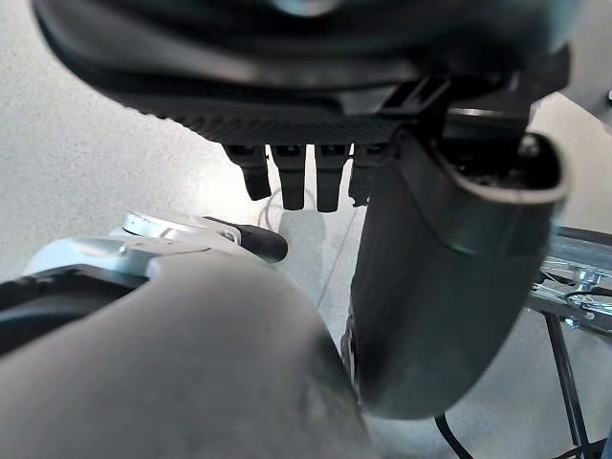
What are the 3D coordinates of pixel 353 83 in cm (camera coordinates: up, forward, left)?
(2.3, 4.5, -0.5)

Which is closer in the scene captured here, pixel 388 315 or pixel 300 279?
pixel 388 315

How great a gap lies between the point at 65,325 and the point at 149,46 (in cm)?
8.8

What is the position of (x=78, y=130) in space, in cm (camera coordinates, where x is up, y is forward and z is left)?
(18.8, 52.1, 43.8)

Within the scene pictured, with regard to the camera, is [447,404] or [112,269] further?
[112,269]

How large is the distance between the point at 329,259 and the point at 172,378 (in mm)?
513

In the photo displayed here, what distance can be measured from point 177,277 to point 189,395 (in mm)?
43

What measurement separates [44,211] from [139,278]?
1.964ft

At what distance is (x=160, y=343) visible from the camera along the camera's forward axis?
0.079m

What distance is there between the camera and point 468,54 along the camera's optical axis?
42 mm

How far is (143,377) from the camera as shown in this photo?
71mm

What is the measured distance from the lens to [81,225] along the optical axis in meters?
0.529

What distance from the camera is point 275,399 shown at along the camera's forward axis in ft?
0.271

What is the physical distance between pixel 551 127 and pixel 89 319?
2.752 feet

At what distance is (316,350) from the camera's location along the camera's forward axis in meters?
0.093

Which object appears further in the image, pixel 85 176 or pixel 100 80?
pixel 85 176

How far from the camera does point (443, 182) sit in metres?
0.042

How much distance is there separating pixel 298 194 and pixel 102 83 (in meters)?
0.108

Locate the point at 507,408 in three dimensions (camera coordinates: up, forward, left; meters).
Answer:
(-0.403, 0.670, -0.429)

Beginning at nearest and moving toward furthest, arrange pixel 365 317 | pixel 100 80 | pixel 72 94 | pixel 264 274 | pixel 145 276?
1. pixel 100 80
2. pixel 365 317
3. pixel 145 276
4. pixel 264 274
5. pixel 72 94

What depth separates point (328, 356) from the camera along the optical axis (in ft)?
0.298

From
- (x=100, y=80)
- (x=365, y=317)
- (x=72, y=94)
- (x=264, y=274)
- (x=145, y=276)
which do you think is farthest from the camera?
(x=72, y=94)

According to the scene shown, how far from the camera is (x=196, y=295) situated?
95mm
